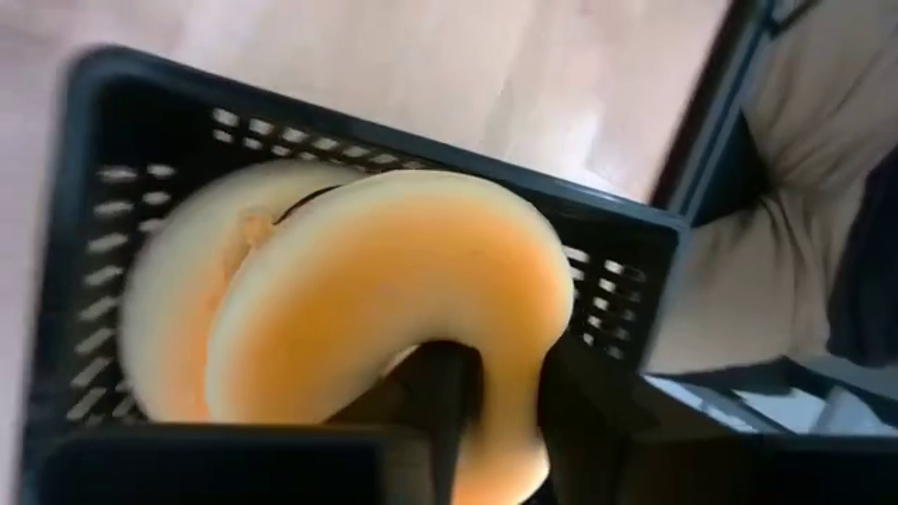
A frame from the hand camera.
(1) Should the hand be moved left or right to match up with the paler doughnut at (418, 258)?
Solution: To reach the paler doughnut at (418, 258), the hand has to go left.
